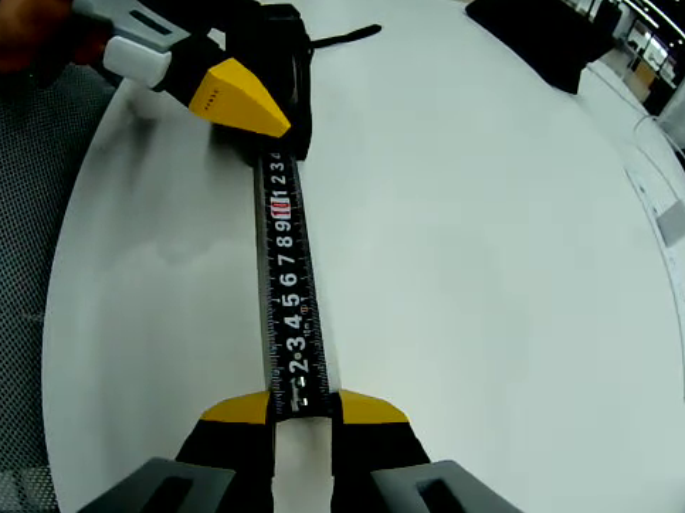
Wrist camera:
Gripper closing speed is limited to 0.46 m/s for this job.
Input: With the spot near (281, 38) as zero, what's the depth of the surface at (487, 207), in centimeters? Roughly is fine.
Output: By about 5 cm.
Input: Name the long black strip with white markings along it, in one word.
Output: Tape measure
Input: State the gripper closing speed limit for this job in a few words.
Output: 0.46 m/s
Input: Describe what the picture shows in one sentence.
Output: Black and yellow gripper fingers hold the end of a black tape measure stretched over a white table, while another yellow-tipped gripper is at its case.
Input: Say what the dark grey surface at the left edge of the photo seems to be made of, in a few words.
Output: Woven mesh fabric
